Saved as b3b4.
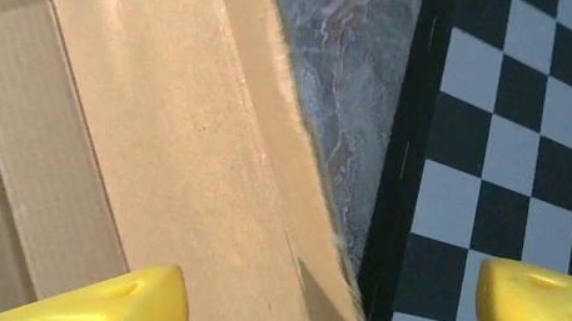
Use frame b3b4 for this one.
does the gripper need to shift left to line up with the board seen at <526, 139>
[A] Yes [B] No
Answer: [B] No
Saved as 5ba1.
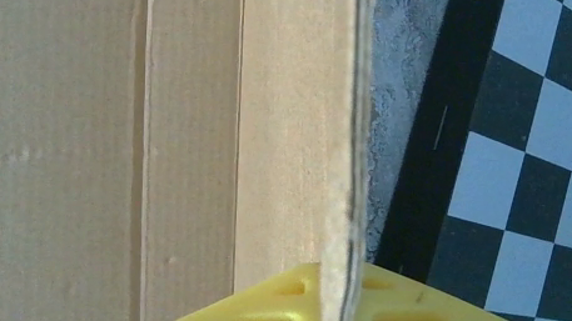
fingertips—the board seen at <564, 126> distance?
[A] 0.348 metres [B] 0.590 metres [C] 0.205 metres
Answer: [C] 0.205 metres
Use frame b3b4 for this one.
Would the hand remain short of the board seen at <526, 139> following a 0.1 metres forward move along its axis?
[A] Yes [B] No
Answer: [A] Yes
